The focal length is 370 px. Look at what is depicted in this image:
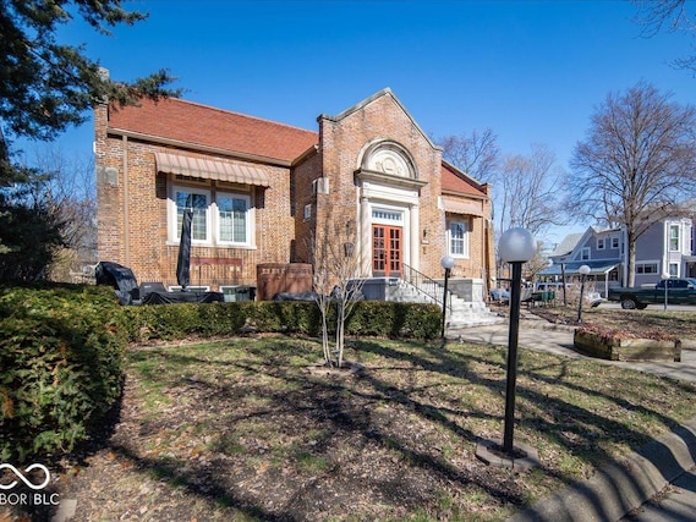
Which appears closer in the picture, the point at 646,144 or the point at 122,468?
the point at 122,468

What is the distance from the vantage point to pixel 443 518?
248 centimetres

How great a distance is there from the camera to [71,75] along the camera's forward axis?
6.02 meters

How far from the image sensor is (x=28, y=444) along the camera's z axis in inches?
105

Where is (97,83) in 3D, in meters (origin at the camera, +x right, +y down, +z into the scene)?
(-4.04, -2.86, 6.06)

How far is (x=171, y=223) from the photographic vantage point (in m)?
12.9

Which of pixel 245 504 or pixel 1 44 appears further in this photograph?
pixel 1 44

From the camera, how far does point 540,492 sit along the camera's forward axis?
2.78 meters

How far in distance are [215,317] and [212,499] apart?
233 inches

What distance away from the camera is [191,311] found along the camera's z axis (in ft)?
26.0

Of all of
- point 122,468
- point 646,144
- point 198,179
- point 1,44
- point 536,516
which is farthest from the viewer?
point 646,144

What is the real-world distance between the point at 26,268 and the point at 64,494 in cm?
698

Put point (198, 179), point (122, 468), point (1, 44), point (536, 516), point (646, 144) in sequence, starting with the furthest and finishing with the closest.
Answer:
point (646, 144) > point (198, 179) > point (1, 44) > point (122, 468) > point (536, 516)

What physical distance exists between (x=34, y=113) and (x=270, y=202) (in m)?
8.98

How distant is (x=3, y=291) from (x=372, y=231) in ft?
37.5

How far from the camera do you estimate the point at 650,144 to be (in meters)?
25.3

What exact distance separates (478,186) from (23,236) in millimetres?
18975

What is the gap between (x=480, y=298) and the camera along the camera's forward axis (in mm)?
13088

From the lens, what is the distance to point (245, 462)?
306 centimetres

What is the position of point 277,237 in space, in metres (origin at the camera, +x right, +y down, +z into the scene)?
(-2.81, -0.92, 14.75)

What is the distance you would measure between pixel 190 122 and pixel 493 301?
16170mm

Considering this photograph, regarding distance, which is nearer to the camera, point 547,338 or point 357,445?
point 357,445

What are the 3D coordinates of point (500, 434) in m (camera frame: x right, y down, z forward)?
(1.53, 1.74, 3.69)
